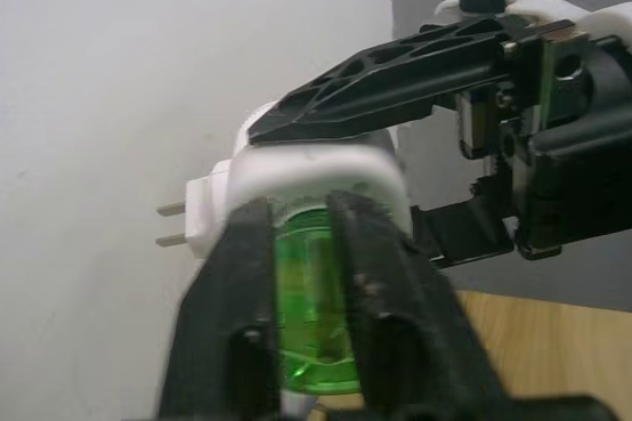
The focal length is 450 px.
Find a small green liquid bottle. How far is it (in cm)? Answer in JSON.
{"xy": [318, 366], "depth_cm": 11.1}
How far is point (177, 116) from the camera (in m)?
0.381
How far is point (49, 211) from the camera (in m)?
0.291
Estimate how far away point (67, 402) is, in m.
0.309
